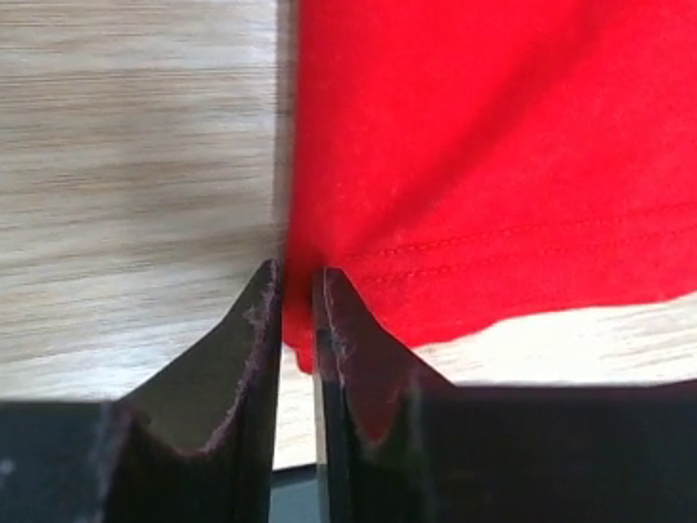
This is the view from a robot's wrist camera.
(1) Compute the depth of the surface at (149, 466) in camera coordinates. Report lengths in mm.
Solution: Depth: 42 millimeters.
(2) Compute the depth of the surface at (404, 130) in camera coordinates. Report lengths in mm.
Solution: Depth: 142 millimeters.
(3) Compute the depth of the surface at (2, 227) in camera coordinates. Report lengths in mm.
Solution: Depth: 126 millimeters.
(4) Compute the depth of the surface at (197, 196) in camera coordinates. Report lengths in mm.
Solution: Depth: 137 millimeters.
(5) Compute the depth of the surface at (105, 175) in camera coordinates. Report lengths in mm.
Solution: Depth: 128 millimeters.
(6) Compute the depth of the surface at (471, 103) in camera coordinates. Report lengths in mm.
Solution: Depth: 145 millimeters.
